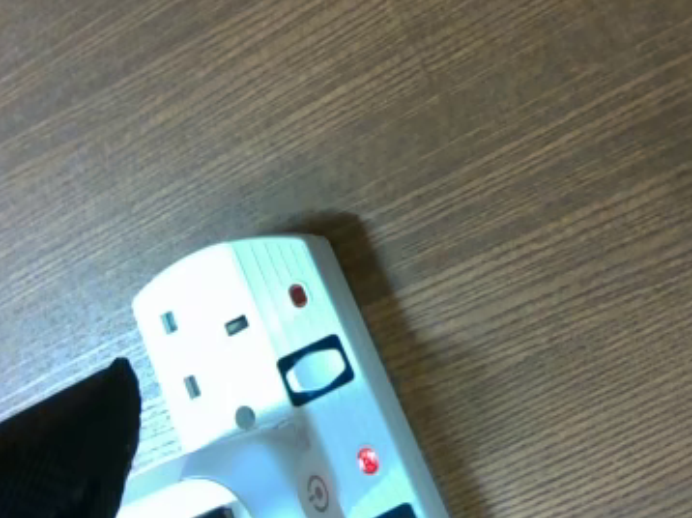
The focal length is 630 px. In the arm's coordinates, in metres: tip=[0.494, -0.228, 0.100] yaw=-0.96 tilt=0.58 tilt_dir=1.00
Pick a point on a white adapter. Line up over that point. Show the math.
White adapter: pixel (300, 447)
Going straight down, the gripper lands at: (524, 317)
Offset right in the image ≈ -0.056 m
Offset up in the image ≈ -0.031 m
Image right, in the arm's axes = (cos(yaw), sin(yaw)) = (cos(-0.96), sin(-0.96)) = (0.574, -0.819)
Image up, in the arm's axes = (-sin(yaw), cos(yaw)) = (0.819, 0.574)
Move = offset right × image right + offset up × image up = -0.056 × (0.574, -0.819) + (-0.031) × (0.819, 0.574) = (-0.058, 0.028) m
Goal = tip + move = (0.494, -0.228) + (-0.058, 0.028) = (0.436, -0.200) m
Distance to move = √((-0.058)² + 0.028²) = 0.064 m
Lined up before the move (within 0.02 m)? 0.064 ≥ 0.02, so no
